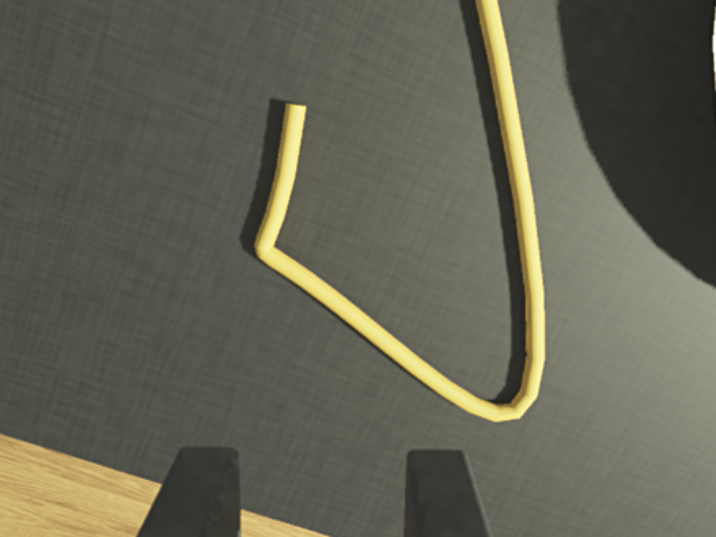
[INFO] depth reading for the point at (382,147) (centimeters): 18.1
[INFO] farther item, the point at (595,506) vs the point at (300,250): point at (595,506)
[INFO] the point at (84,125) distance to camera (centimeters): 17.5
